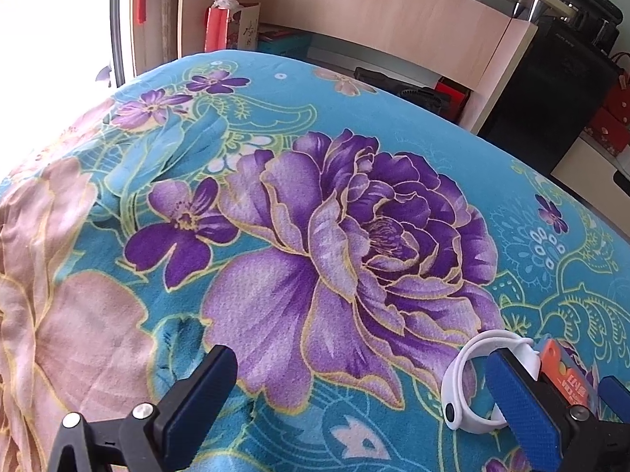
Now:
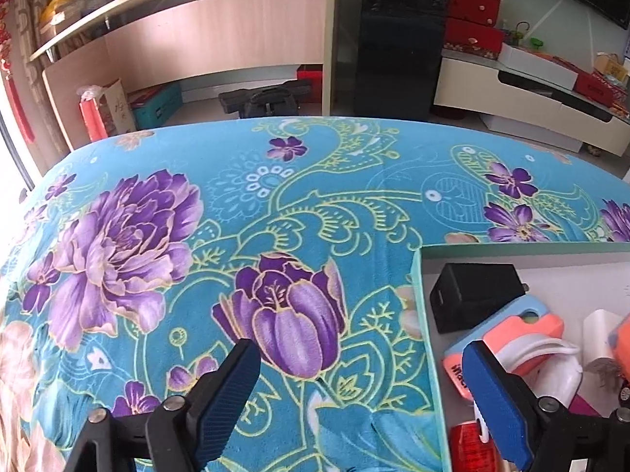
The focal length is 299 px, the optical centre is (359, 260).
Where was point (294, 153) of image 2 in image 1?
[560, 226]
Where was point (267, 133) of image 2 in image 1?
[529, 182]
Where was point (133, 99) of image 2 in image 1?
[263, 30]
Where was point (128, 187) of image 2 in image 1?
[365, 149]
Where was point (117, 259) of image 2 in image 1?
[381, 266]
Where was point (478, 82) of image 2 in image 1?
[596, 173]
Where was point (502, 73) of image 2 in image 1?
[618, 173]
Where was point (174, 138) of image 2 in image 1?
[413, 117]
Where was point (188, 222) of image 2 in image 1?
[483, 261]
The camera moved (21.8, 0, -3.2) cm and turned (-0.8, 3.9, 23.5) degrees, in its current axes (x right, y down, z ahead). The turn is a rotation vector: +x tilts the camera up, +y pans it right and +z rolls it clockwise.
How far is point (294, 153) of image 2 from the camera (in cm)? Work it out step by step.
In image 1: (560, 226)
Lens distortion: too large to triangulate
Depth by eye ~ 28.9 cm
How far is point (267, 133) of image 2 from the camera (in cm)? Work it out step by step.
In image 1: (529, 182)
Lens distortion: too large to triangulate
Depth by eye ~ 31.0 cm
